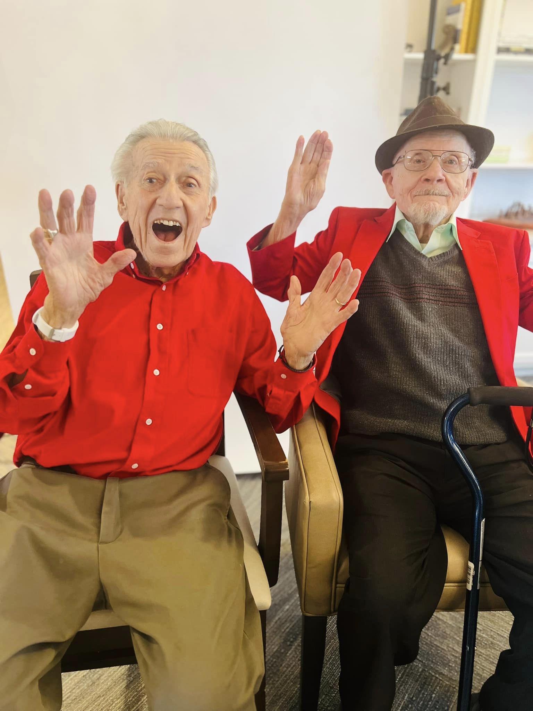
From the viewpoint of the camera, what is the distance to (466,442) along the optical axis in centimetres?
141

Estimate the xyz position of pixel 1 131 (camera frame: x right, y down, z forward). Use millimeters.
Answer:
(-859, -727, 1720)

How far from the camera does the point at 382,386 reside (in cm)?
144

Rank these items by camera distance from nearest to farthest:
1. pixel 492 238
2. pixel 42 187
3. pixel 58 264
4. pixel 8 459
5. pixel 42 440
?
pixel 58 264 → pixel 42 440 → pixel 492 238 → pixel 42 187 → pixel 8 459

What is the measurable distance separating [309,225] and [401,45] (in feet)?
2.27

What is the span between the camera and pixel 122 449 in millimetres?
1254

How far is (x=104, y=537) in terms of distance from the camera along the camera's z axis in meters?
1.13

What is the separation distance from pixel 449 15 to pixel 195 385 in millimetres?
2201

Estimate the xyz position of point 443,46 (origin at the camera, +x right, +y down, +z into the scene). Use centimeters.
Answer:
(82, -142, 244)

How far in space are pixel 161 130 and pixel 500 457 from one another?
1188 millimetres

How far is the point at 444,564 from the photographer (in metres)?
1.22

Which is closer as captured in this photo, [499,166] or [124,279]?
[124,279]

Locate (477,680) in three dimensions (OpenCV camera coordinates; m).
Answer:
(0.60, 0.92, 1.50)

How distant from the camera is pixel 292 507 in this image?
4.69 ft

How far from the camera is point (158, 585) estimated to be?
1078 mm

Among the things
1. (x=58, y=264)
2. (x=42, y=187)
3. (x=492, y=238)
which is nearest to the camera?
(x=58, y=264)

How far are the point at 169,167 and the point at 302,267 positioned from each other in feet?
1.61

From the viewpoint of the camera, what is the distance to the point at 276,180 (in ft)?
6.42

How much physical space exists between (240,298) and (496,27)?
1.83 meters

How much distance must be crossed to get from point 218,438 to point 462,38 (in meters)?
2.08

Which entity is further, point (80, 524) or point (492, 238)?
point (492, 238)

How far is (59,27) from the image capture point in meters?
1.64

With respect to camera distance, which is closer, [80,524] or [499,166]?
[80,524]
